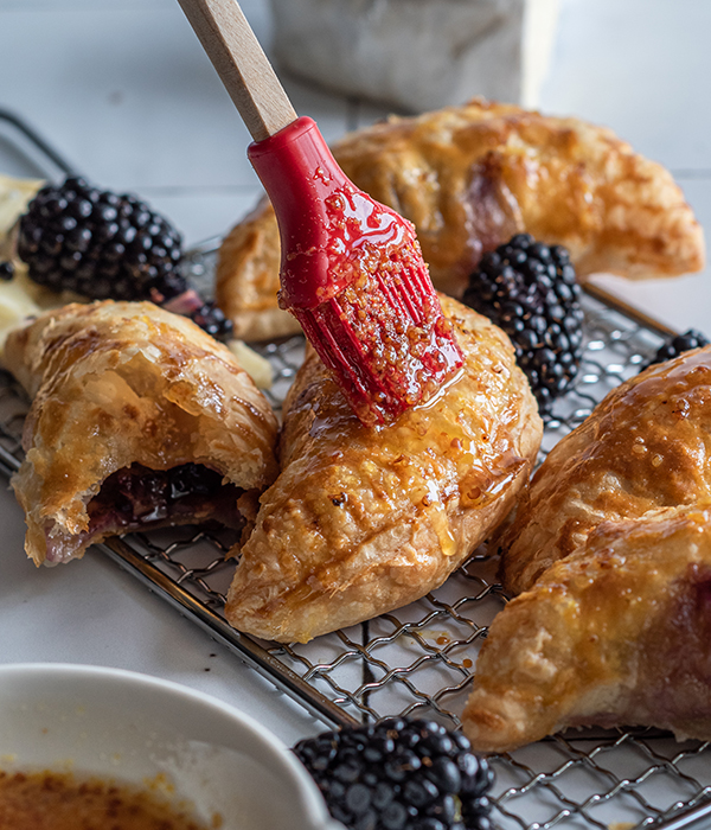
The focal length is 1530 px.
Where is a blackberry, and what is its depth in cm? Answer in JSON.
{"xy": [401, 777], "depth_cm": 24.6}
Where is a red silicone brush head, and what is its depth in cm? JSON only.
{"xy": [356, 280], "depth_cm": 29.4}
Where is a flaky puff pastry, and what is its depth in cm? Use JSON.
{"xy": [486, 202], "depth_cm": 38.7}
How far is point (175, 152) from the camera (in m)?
0.507
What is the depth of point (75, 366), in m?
0.318
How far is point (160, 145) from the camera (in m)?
0.512
